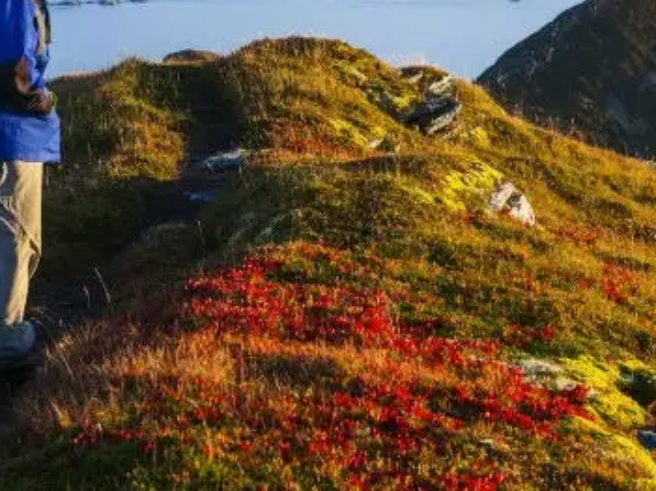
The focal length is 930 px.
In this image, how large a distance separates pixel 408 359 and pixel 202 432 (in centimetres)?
340

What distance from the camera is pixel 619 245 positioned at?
76.2 ft

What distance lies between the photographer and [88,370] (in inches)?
426

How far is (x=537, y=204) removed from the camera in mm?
26246

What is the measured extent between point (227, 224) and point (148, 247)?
163 centimetres

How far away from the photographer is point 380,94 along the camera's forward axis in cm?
3253

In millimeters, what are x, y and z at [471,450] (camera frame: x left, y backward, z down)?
(-1427, -9307, 2030)

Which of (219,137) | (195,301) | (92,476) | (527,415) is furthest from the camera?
(219,137)

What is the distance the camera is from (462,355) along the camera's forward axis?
12146 millimetres

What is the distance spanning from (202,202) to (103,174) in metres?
2.89

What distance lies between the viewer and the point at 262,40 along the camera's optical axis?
34332 mm

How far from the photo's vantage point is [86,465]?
860 cm

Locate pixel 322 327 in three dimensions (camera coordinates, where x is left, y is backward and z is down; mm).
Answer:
(73, -12667, 1107)

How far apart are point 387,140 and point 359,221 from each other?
11.8 meters

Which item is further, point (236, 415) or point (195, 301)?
point (195, 301)

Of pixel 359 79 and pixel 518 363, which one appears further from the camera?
pixel 359 79

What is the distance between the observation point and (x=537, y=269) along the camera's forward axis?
16.5 m

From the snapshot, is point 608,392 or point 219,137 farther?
point 219,137

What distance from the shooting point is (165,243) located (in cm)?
1849

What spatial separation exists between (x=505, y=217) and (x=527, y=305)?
646 centimetres

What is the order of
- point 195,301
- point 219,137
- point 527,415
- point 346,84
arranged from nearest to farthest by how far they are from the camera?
point 527,415 → point 195,301 → point 219,137 → point 346,84

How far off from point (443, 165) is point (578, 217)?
263 inches

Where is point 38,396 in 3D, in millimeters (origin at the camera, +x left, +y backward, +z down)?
(3268, -10687, 1702)
